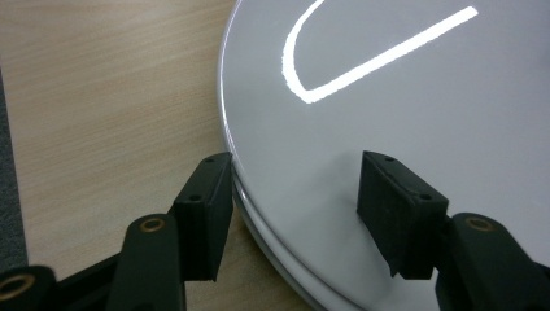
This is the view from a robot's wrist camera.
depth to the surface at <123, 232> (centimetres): 11.5
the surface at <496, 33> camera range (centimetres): 16.1
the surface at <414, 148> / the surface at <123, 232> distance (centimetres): 12.5
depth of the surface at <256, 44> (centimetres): 13.3
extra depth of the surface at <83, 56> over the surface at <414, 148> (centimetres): 3.8
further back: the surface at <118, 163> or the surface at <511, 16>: surface at <511, 16>
